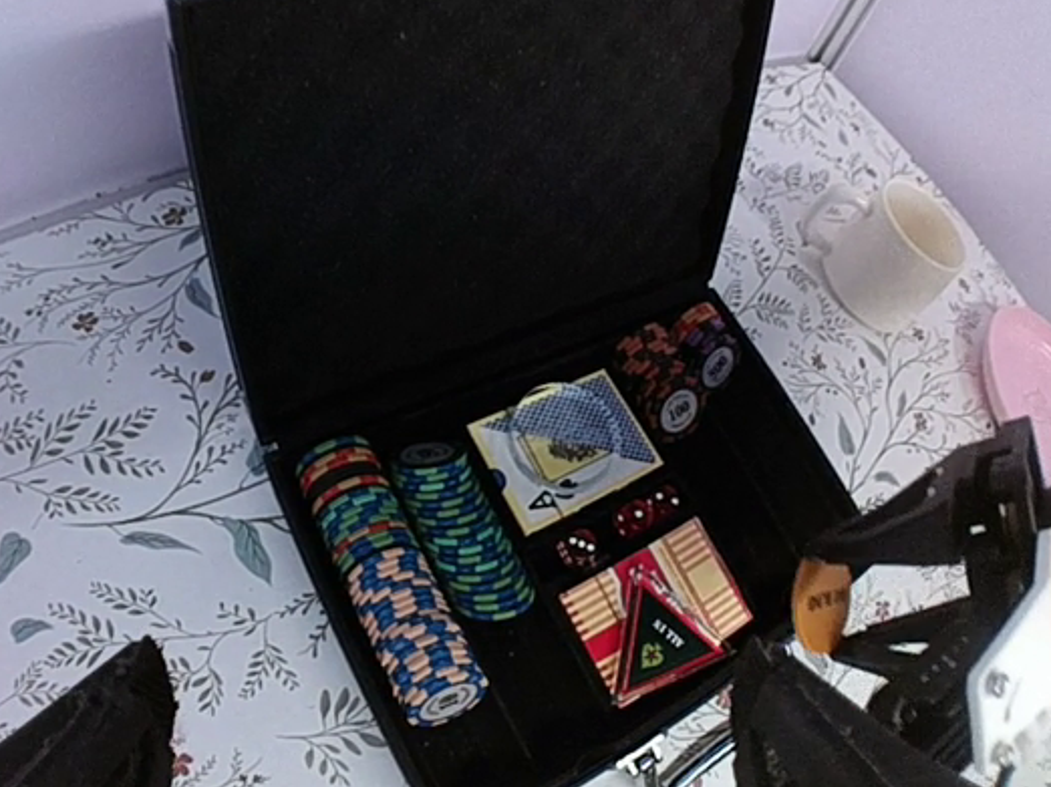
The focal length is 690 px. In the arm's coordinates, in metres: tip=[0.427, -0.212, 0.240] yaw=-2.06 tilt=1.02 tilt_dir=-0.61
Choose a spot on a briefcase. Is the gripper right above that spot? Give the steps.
Briefcase: at (464, 155)
Spot straight below the gripper: (359, 715)
Gap right in the image ≈ 0.023 m
Gap up in the image ≈ 0.214 m
Image right, in the arm's axes = (cos(yaw), sin(yaw)) = (cos(-2.06), sin(-2.06)) = (-0.470, -0.883)
Image up, in the arm's axes = (-sin(yaw), cos(yaw)) = (0.883, -0.470)
Move = gap right × image right + gap up × image up = 0.023 × (-0.470, -0.883) + 0.214 × (0.883, -0.470) = (0.178, -0.121) m
Goal = tip + move = (0.427, -0.212) + (0.178, -0.121) = (0.605, -0.333) m
Distance to move = √(0.178² + (-0.121)²) = 0.215 m
Lined up (within 0.02 m)? 0.215 ≥ 0.02, so no
